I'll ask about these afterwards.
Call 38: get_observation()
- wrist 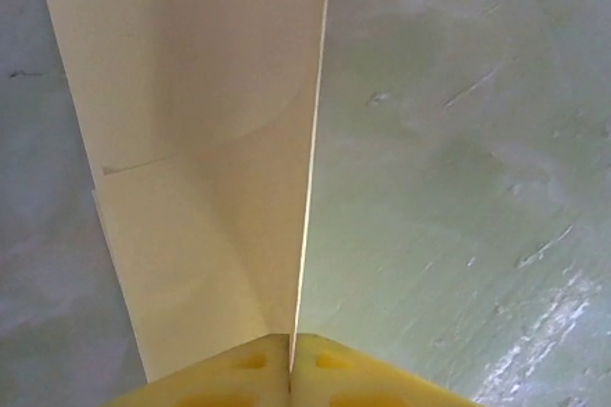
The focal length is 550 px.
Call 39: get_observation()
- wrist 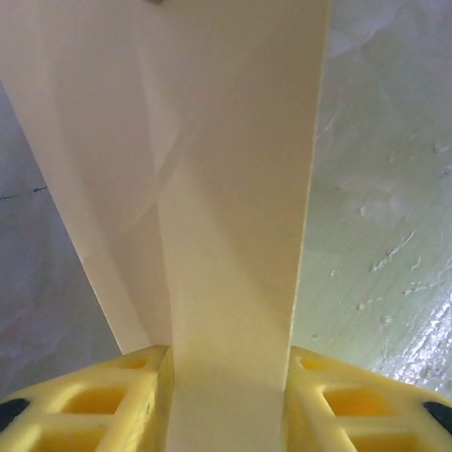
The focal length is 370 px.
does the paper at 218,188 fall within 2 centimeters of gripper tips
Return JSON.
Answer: {"value": false}
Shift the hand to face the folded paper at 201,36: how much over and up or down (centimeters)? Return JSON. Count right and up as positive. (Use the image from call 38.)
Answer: {"right_cm": -2.0, "up_cm": 3.8}
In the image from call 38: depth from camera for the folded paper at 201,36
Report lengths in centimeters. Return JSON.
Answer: {"value_cm": 12.0}
